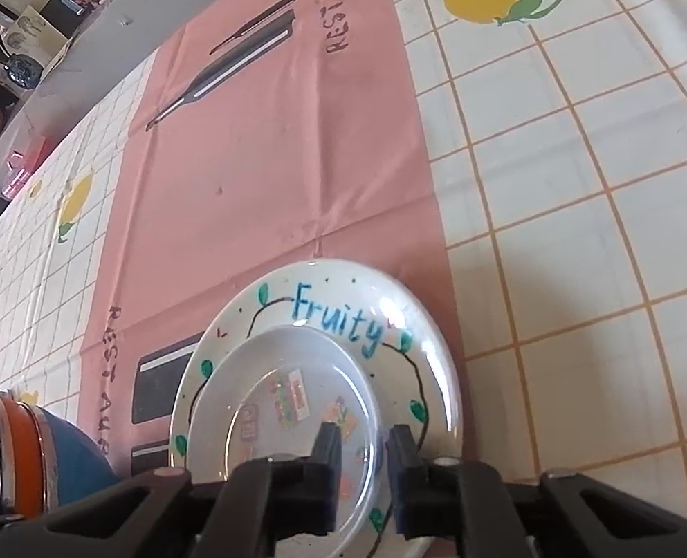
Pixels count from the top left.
Of the spot at column 193, row 83 and the spot at column 629, row 65, which is a longer way from the camera?

spot at column 193, row 83

Tell me the distance from the viewpoint to the spot at column 344, row 335. (in centimeters)

19.7

Taking depth into account, what's the distance between the spot at column 344, row 335 and the spot at column 66, row 30 (centimeters)?

228.6

Taking depth into account, what's the distance between the spot at column 193, row 83 and the spot at column 394, row 326 (centimeters)?

35.0

Range to the spot at column 66, row 30 (centimeters)?

181.1

I want to know how far the spot at column 394, row 326 is from the camera. (in centimeters)

18.8

Check whether the distance from the camera to the spot at column 398, row 349 exceeds 10 cm. Write 1 for yes and 0 for no.

1

What's the depth to the spot at column 307, row 397 (centimeters)?

18.4

